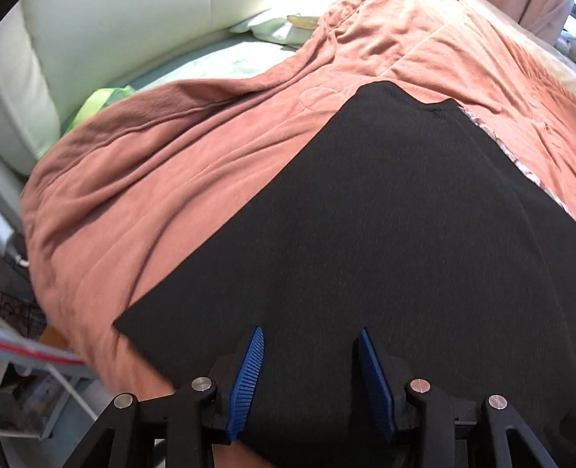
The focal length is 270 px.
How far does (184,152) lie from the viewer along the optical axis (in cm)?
19.9

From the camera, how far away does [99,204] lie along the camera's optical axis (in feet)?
0.549

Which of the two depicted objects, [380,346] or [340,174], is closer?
[380,346]

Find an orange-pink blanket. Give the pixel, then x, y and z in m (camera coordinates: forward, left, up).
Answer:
(165, 168), at (0.189, 0.094, 0.052)

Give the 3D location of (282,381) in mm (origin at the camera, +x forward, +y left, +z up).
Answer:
(113, 3, -68)

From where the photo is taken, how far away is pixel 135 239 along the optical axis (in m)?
0.155

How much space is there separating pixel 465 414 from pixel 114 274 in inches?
7.32

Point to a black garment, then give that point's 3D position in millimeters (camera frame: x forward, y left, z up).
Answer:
[394, 238], at (147, -61, -2)

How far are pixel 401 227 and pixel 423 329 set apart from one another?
0.061 m

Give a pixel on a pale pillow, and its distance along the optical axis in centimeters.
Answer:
(271, 29), 36.4 centimeters

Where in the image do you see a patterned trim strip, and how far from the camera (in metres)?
[517, 162], 0.181 metres

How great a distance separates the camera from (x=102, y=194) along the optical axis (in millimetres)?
165

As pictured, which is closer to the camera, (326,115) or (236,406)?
(236,406)

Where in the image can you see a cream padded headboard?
(85, 22)

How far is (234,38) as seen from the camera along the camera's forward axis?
0.383 meters

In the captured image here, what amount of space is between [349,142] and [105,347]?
21.5 cm

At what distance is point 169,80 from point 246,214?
0.897ft

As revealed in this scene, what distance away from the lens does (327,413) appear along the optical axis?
0.103 metres

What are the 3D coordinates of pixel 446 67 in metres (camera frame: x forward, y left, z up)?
(0.283, -0.216, 0.246)

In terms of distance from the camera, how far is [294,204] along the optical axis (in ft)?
0.531

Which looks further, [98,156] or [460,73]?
[460,73]

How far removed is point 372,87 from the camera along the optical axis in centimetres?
23.0
